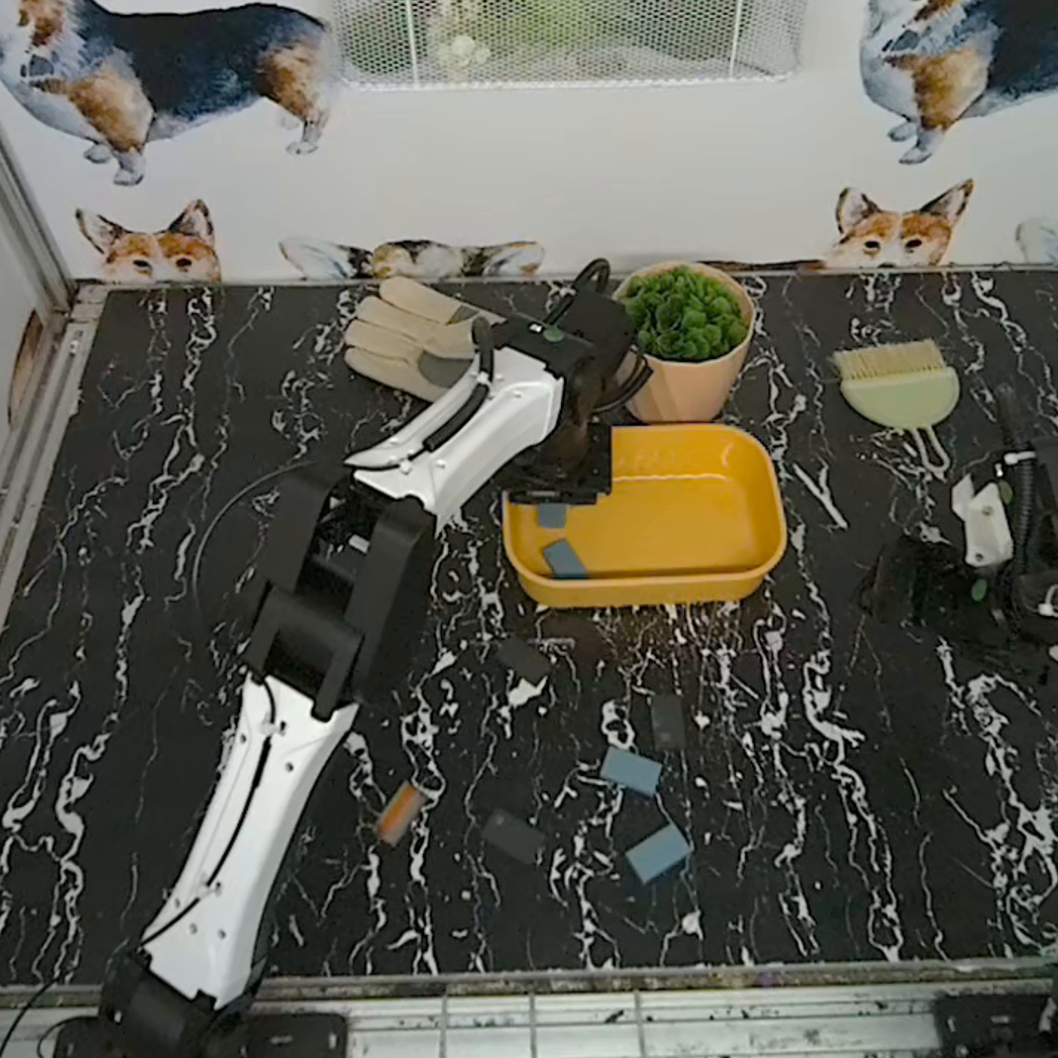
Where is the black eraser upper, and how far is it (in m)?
(517, 652), 0.960 m
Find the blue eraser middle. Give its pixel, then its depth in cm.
(628, 769), 89.1 cm
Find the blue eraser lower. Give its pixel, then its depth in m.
(664, 849), 0.849 m
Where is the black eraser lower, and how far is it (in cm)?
(505, 831), 85.6 cm
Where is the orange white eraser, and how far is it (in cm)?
(401, 810), 86.5 cm
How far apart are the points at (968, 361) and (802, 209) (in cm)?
23.9
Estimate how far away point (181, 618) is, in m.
0.980
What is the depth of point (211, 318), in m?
1.218
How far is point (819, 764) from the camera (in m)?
0.889
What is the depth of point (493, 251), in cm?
125.1
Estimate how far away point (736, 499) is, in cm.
104.6
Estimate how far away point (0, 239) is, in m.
1.168
